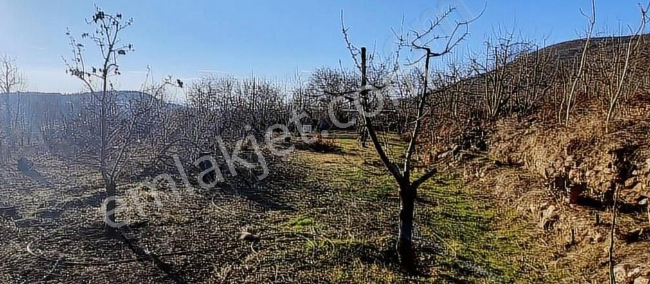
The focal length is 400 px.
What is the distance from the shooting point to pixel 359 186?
624 centimetres

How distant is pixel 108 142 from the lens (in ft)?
17.9

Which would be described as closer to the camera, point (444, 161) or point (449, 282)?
point (449, 282)

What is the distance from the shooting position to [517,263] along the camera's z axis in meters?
3.71

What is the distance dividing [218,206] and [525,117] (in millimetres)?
6644

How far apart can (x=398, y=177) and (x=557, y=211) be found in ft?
7.00

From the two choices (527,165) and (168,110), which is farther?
(168,110)

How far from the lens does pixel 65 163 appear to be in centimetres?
798

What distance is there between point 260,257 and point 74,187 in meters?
3.79

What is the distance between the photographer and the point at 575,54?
41.4 ft

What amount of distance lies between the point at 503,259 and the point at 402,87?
245 cm

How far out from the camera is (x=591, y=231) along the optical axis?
3.85 m

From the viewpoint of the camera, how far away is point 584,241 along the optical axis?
3855mm

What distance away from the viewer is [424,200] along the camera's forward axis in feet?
18.2

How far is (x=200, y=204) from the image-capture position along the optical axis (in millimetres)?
5083

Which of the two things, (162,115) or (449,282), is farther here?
(162,115)

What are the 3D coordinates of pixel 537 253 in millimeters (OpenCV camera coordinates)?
(1891, 1026, 3917)

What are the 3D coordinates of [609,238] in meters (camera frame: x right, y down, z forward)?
(2.32, 0.82, 3.66)

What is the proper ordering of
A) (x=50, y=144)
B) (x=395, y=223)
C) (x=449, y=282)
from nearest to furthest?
(x=449, y=282)
(x=395, y=223)
(x=50, y=144)

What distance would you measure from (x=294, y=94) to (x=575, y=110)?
9.78 metres

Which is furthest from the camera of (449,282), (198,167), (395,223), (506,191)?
(198,167)

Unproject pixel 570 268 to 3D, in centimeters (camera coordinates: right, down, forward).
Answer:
(196, 104, 354)

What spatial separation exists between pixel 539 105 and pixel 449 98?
6.92 feet
